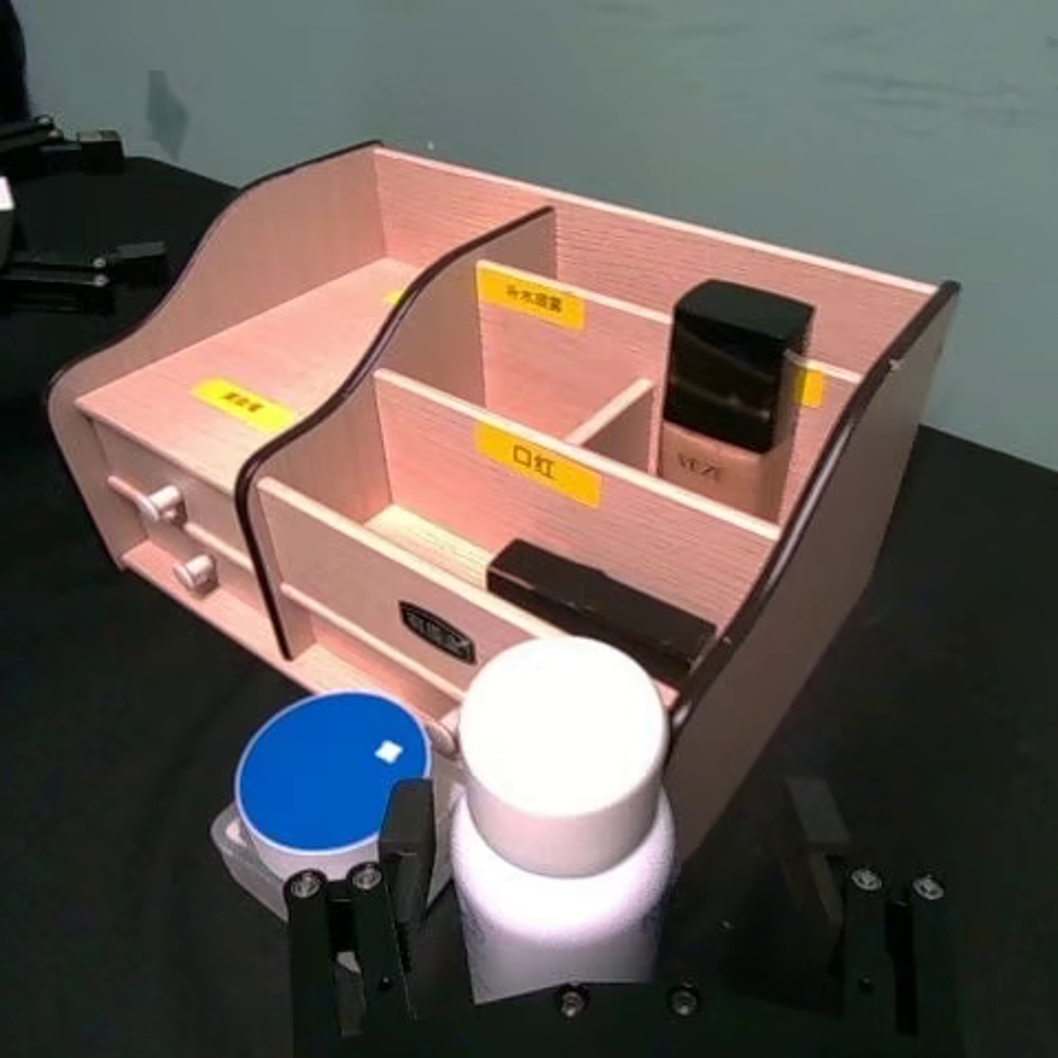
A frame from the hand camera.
<question>More than 60 mm wide: is that true of the white cap?</question>
<answer>No.</answer>
<question>Looking at this photo, what's the depth of the dark-capped beige bottle (millimetres)? No need to be exact.</question>
<answer>About 250 mm from the camera.</answer>
